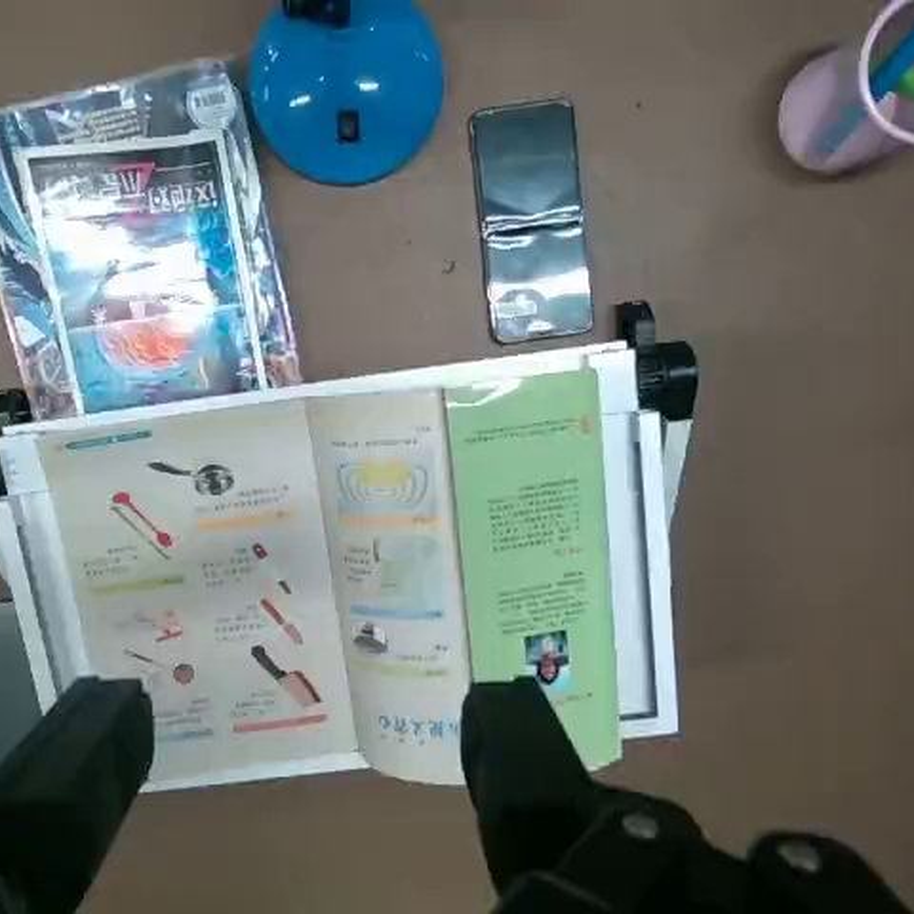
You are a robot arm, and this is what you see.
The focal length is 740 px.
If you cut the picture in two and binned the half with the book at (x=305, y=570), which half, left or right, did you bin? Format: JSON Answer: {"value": "left"}
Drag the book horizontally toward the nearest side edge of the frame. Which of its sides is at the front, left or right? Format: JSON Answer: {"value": "left"}
